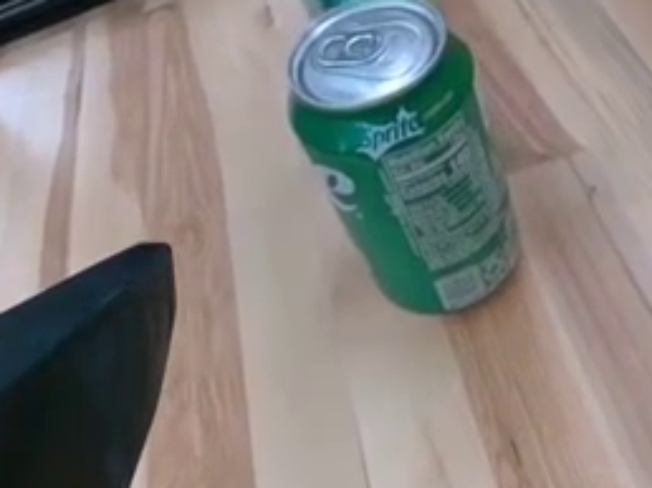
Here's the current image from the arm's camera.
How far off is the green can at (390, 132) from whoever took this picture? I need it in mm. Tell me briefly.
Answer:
Seen from the camera, the green can at (390, 132) lies at a depth of 266 millimetres.
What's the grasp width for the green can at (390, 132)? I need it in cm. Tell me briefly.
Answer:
The green can at (390, 132) has a width of 6.0 centimetres.
